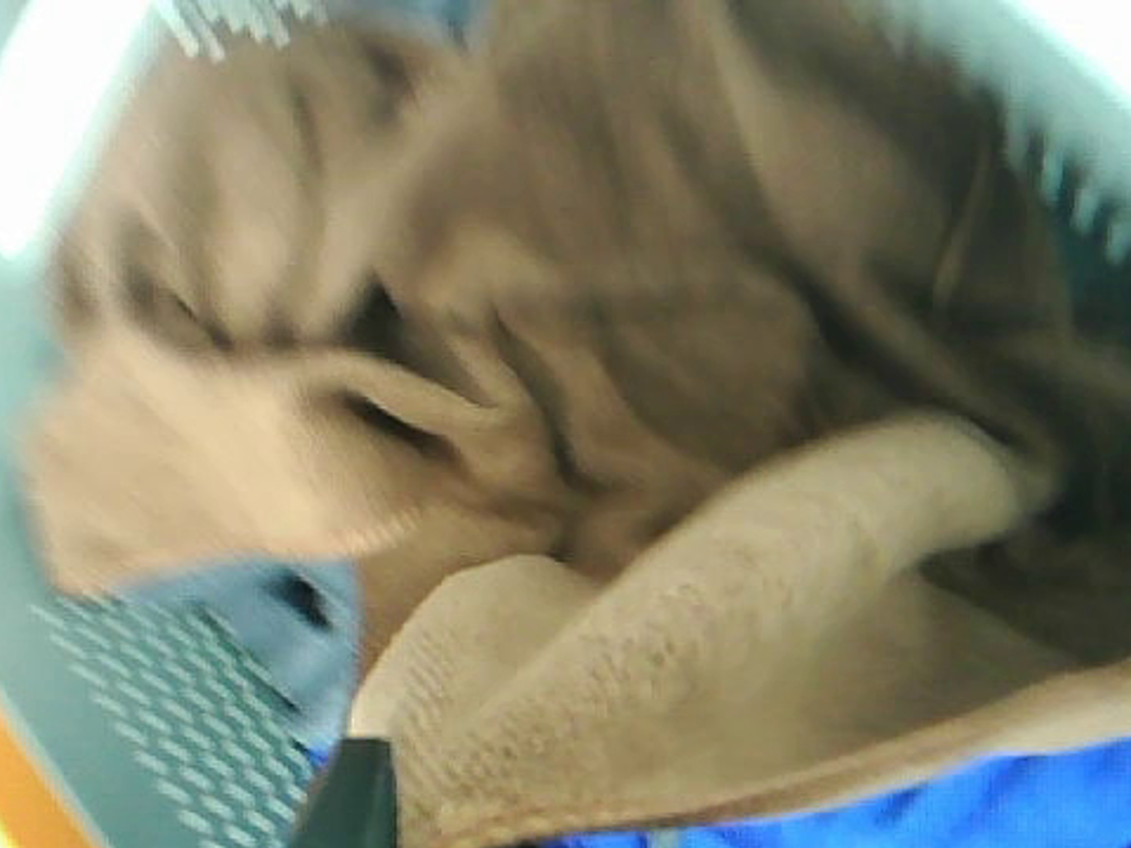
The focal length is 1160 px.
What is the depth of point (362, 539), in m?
0.301
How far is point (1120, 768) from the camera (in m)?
0.273
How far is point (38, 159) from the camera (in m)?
0.304
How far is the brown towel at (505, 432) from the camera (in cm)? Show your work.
Physical size ≈ 27.9 cm
Edges: (44, 544), (1066, 298)
Apparent size = √((1066 − 44)² + (544 − 298)²) = 1051 px
Distance = focal length × physical size / apparent size = 1160 × 27.9 / 1051 = 30.8 cm
